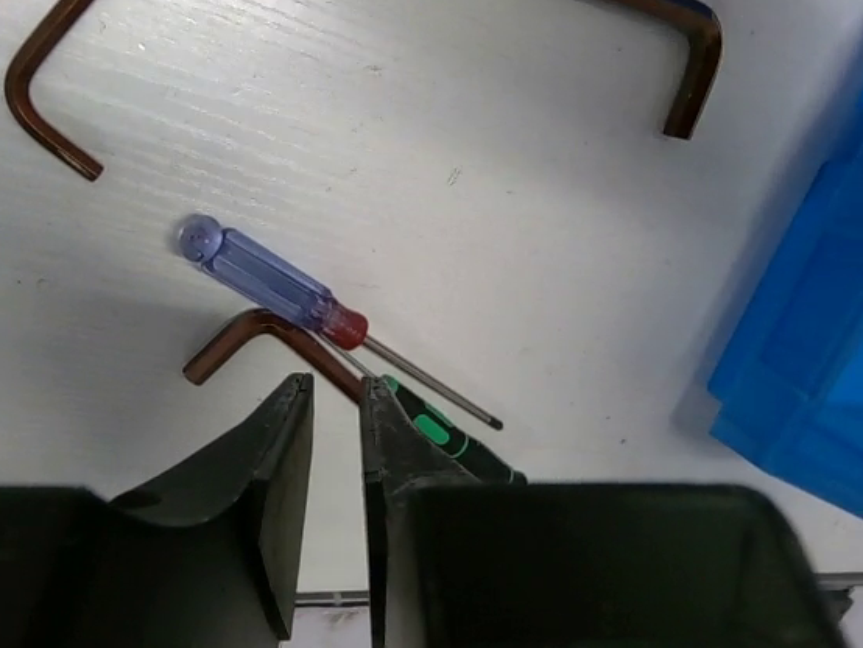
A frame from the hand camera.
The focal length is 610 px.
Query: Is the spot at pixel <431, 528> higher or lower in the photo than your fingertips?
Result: Lower.
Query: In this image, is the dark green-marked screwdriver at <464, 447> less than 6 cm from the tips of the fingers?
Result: No.
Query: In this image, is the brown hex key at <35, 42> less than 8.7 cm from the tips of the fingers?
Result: No.
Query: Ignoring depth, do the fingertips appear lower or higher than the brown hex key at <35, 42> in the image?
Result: Lower.
